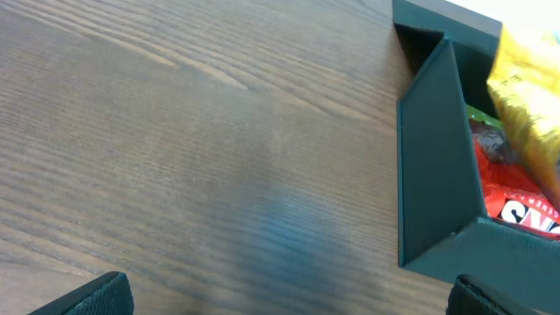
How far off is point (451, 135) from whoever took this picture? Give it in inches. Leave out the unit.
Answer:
9.2
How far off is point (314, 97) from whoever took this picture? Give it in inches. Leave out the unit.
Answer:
12.6
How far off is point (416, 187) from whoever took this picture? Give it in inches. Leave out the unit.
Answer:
10.1
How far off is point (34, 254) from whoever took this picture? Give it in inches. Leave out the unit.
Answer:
7.2
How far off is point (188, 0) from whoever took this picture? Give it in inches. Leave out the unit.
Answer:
14.2
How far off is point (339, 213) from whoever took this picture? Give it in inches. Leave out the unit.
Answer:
9.9
